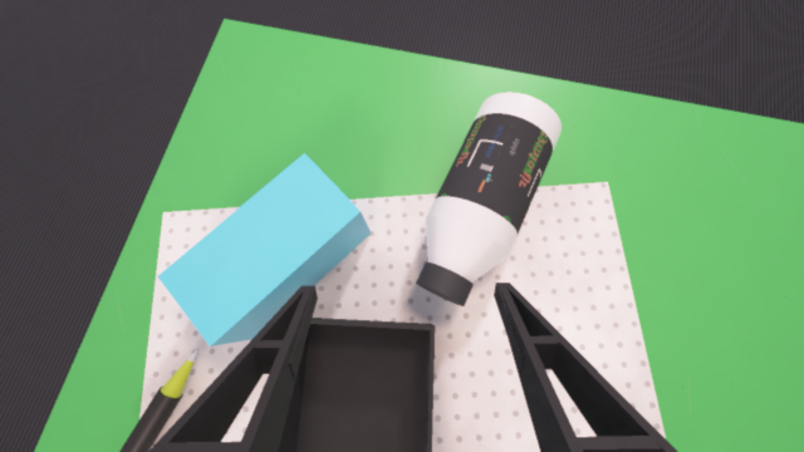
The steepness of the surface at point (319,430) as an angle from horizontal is 0°.
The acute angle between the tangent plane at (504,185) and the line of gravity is 78°.
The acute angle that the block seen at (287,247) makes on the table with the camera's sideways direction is 44°.
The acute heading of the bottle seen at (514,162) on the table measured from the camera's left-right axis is 64°.
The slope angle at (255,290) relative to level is 0°.
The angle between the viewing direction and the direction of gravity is 14°.
